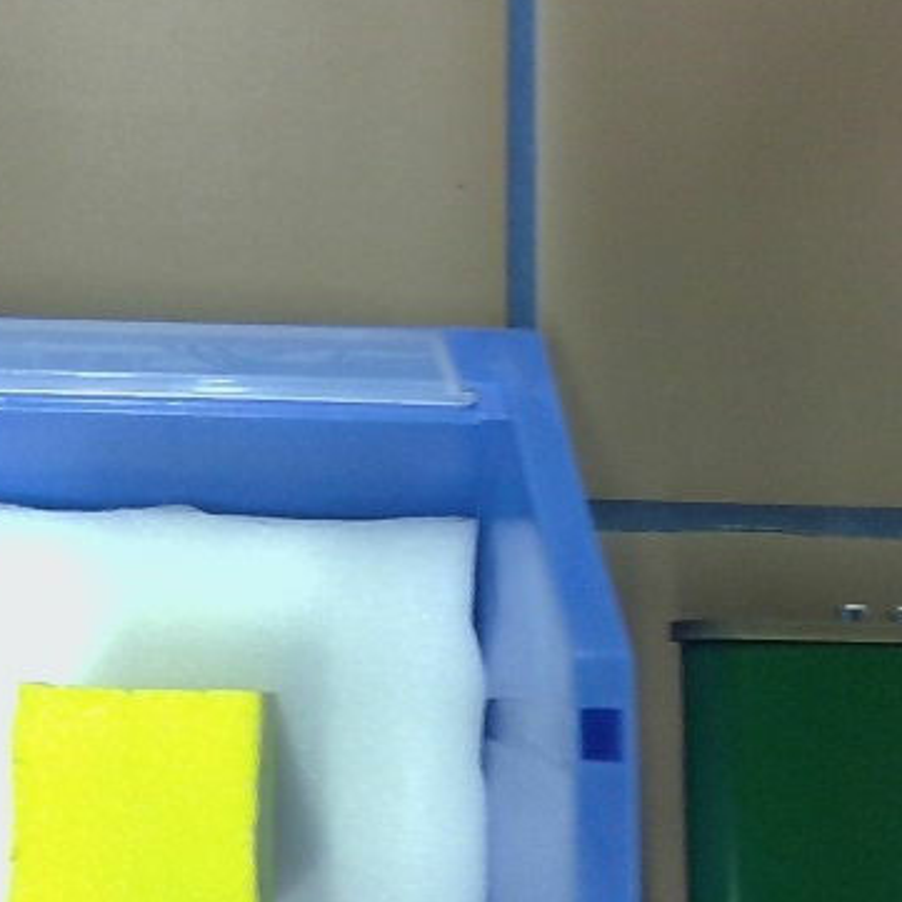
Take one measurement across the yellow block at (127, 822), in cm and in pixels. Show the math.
Actual size ≈ 5.6 cm
Edge pixels: (16, 820), (258, 826)
Size in the image = √((258 - 16)² + (826 - 820)²) = 242 px
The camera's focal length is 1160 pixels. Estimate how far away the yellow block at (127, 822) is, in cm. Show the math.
Depth = focal length × actual size / size in the image = 1160 × 5.6 / 242 = 26.8 cm
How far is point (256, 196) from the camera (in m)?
0.371
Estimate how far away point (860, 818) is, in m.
0.283
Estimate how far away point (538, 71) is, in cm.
37.4
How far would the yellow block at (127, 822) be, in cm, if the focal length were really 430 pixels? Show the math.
Depth = focal length × actual size / size in the image = 430 × 5.6 / 242 = 10.0 cm
